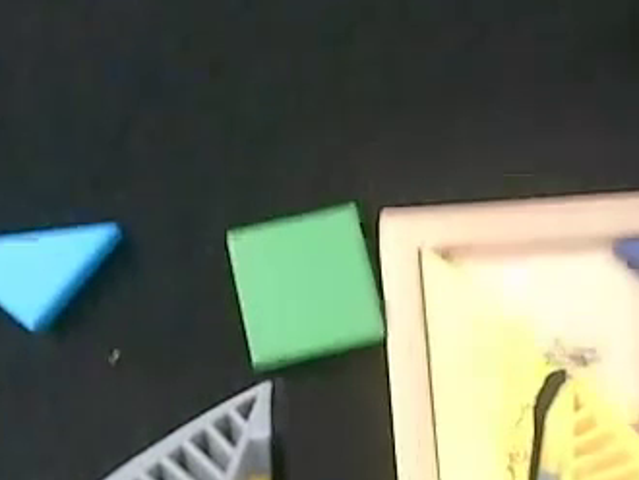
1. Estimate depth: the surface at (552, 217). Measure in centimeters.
Maybe 23.0 centimeters.
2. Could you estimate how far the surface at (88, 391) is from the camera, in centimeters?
Around 22.6 centimeters.
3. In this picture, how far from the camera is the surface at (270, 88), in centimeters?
The depth is 24.3 centimeters.
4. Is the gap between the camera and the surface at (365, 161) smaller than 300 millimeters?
Yes.
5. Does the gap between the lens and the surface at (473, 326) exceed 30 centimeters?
No.
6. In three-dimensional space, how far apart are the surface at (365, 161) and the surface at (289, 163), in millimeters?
Straight line: 20 millimeters.
